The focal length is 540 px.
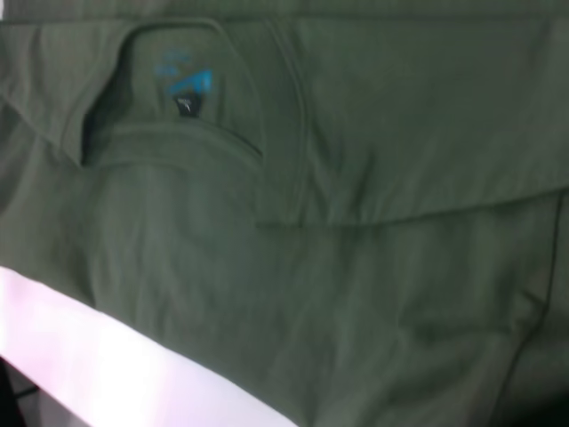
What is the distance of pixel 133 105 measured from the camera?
372 mm

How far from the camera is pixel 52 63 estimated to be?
1.414 ft

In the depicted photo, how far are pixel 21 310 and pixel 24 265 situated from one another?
1.90 inches

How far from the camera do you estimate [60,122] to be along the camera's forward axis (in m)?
0.41

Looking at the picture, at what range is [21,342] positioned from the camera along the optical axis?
0.45 meters

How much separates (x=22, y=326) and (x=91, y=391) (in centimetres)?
10.2

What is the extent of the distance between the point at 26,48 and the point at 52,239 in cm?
16.6

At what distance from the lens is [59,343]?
1.371 ft

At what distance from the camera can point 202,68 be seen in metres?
0.33

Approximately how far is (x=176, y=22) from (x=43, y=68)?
15.3 centimetres

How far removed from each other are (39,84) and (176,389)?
0.881ft

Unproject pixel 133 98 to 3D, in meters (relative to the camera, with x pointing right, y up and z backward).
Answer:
(-0.107, 0.081, -0.373)

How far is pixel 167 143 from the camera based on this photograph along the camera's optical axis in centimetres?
34.8

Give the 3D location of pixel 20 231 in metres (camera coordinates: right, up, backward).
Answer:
(-0.213, -0.012, -0.432)

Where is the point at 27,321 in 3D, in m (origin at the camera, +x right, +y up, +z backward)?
(-0.215, -0.086, -0.445)

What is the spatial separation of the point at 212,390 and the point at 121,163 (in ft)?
0.55

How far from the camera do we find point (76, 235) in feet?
1.33

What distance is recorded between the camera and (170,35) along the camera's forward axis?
1.149 feet
